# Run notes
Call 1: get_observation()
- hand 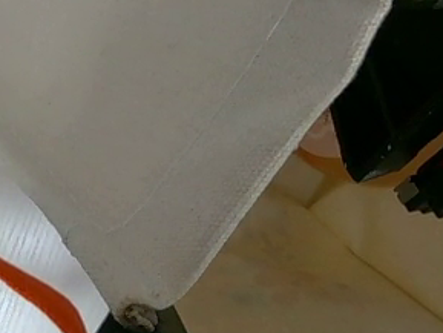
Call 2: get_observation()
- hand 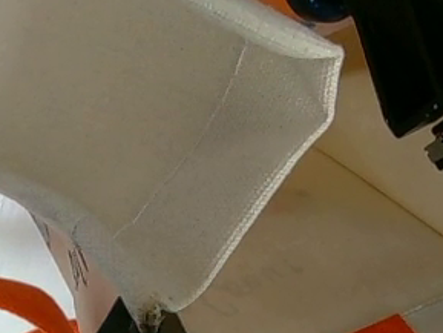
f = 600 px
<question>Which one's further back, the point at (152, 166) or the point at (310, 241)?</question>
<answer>point at (310, 241)</answer>
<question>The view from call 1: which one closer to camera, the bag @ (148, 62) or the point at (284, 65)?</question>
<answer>point at (284, 65)</answer>
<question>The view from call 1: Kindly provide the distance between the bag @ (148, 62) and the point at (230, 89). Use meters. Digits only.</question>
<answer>0.030</answer>
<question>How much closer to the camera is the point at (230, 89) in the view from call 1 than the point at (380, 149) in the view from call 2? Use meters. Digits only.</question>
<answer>0.198</answer>
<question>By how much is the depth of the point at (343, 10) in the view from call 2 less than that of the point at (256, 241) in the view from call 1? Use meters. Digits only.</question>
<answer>0.111</answer>
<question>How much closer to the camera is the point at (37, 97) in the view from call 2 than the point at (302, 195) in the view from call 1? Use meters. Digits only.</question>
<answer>0.283</answer>
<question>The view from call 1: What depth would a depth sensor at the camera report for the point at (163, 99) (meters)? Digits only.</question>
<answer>0.140</answer>
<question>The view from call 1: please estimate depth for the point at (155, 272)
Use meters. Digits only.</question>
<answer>0.119</answer>
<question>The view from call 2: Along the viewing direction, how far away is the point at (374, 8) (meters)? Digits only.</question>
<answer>0.240</answer>
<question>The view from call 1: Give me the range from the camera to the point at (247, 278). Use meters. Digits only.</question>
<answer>0.336</answer>
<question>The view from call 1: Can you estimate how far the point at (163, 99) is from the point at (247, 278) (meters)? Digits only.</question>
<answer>0.213</answer>
